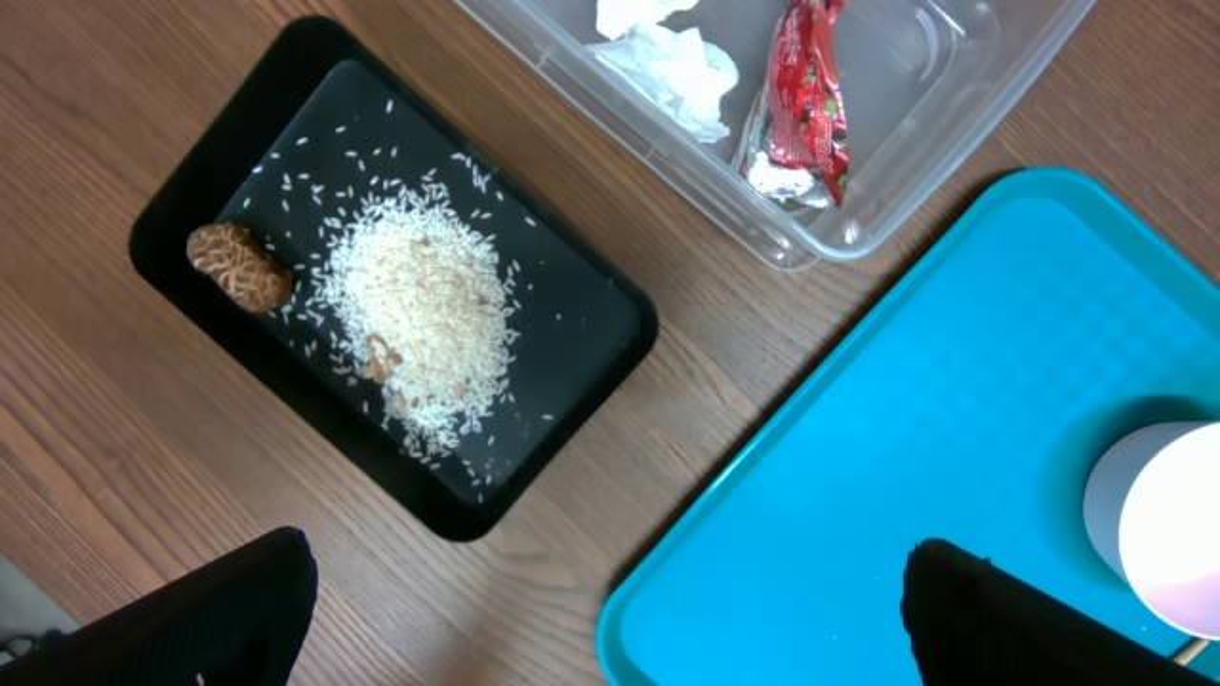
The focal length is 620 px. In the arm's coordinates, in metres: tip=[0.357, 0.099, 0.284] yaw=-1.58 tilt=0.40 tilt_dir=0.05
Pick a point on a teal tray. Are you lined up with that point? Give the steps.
Teal tray: at (1036, 345)
Where the gripper would land: (622, 372)
Error right in the image ~ 0.250 m
Error up in the image ~ 0.018 m
Image right, in the arm's axes = (cos(yaw), sin(yaw)) = (cos(-1.58), sin(-1.58)) = (-0.009, -1.000)
Image up, in the arm's axes = (-sin(yaw), cos(yaw)) = (1.000, -0.009)
Move = error right * image right + error up * image up = 0.250 * (-0.009, -1.000) + 0.018 * (1.000, -0.009) = (0.016, -0.250) m
Target = tip + move = (0.357, 0.099) + (0.016, -0.250) = (0.373, -0.151) m
Length of the move = sqrt(0.016**2 + (-0.250)**2) = 0.251 m
Lined up (within 0.02 m)? 0.251 >= 0.02, so no
